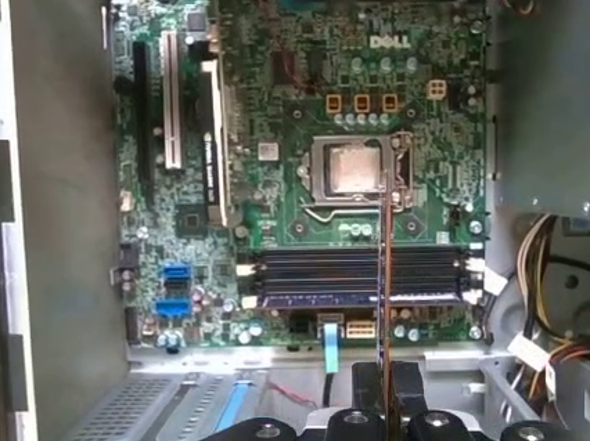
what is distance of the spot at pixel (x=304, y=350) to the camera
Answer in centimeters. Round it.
Around 39cm
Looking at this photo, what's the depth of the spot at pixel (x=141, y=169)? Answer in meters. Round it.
Around 0.37m
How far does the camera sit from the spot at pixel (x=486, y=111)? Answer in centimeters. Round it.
Around 36cm
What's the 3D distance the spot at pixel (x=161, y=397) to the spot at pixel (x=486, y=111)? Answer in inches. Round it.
Around 11in
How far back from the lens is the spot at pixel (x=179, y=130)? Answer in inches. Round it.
Around 14in
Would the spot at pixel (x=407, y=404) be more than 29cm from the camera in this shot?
No
